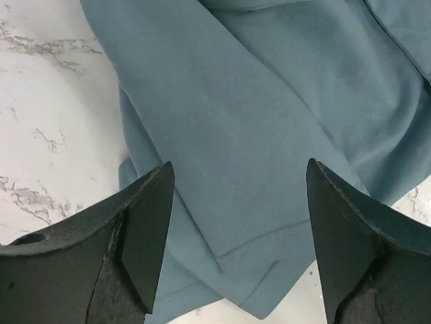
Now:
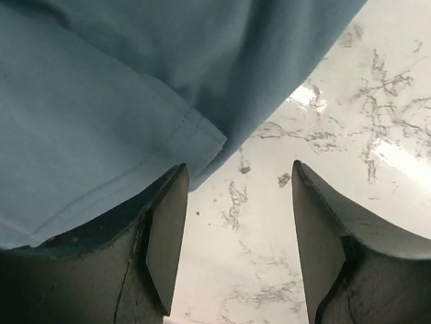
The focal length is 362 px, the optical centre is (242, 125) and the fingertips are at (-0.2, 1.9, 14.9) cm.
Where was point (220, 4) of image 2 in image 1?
[390, 124]
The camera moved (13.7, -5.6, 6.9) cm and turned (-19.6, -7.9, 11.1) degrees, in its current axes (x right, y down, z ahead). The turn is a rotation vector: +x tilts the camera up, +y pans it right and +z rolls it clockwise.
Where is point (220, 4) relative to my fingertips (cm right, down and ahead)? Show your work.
In image 1: (390, 124)
Lens distortion: small
With the camera's turn undone = (390, 124) rotated by (19.6, 7.9, -11.1) degrees = (451, -49)
Parallax in x = 451 - 220 = 231 px
Pixels from centre = 451 - 242 = 209 px
Depth = (focal length × move right - pixels from centre × move ahead) / parallax = (362 × 13.7 - 209 × 6.9) / 231 = (4959.4 - 1442.1) / 231 = 3517.3 / 231 = 15.2 cm
Right of the camera = (x - centre x) × depth / focal length = (220 - 242) × 15.2 / 362 = -0.9 cm
Down from the camera = (y - centre y) × depth / focal length = (4 - 125) × 15.2 / 362 = -5.1 cm
Offset = (right, down, depth) - fingertips = (-0.9, -5.1, 15.2) - (-0.2, 1.9, 14.9) = (-0.7, -7.0, 0.3) cm
Between the fingers? no
